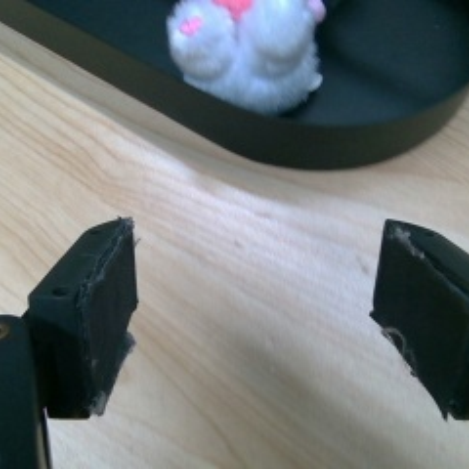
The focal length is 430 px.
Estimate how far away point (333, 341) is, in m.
0.15
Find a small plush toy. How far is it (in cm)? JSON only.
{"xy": [241, 42], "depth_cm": 14.5}
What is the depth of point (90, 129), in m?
0.19
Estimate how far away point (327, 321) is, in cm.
14.9
